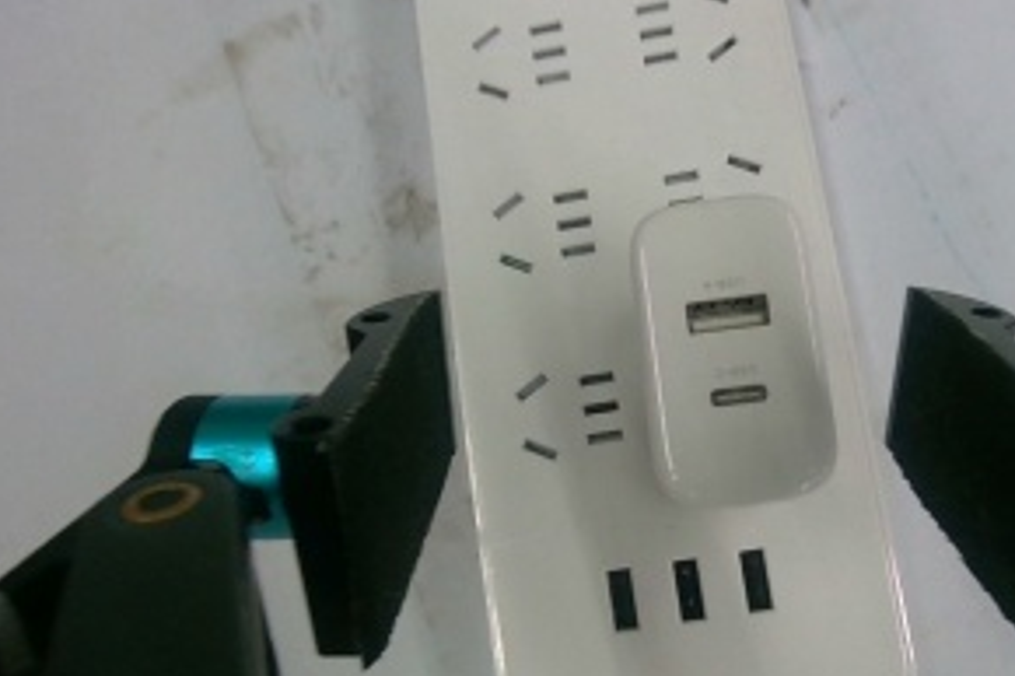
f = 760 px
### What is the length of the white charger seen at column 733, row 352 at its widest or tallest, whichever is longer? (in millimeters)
46mm.

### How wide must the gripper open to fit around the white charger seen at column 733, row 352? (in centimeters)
2.5cm.

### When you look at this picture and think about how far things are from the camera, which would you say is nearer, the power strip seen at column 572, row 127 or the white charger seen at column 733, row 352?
The white charger.

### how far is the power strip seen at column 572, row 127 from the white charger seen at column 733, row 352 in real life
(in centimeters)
8.4cm.

